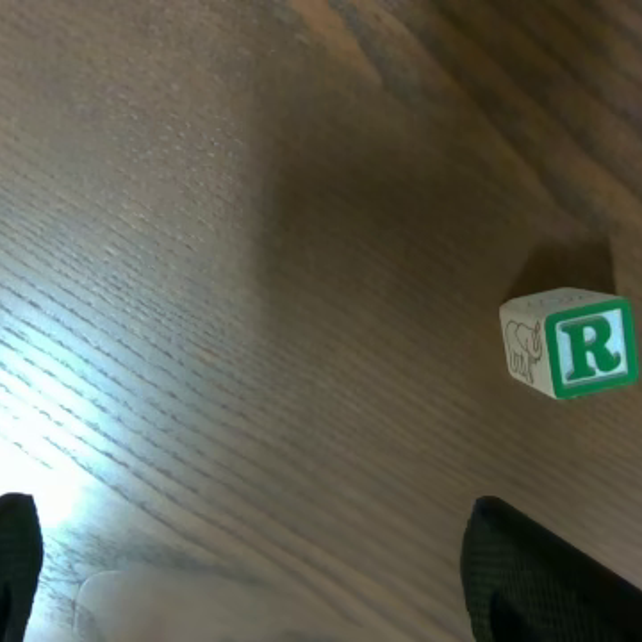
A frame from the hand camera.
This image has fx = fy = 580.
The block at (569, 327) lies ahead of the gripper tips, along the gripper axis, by 10 centimetres.
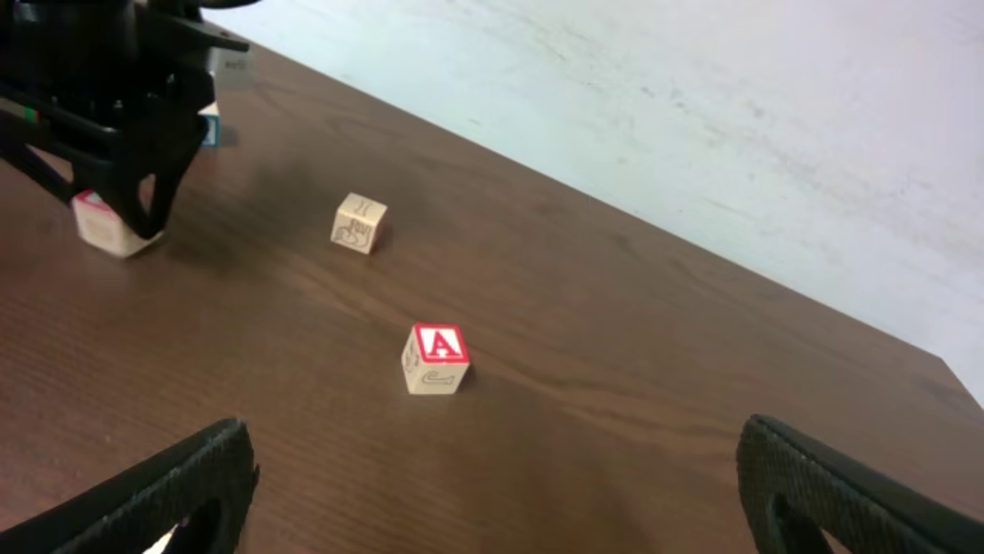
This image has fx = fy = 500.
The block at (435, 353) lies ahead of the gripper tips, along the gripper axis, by 17 centimetres.
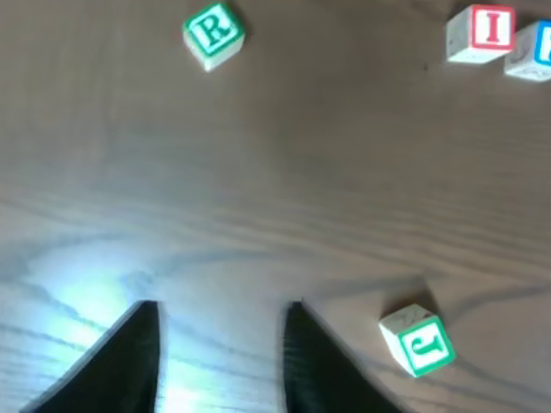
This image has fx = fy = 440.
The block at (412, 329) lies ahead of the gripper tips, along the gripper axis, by 13 centimetres.
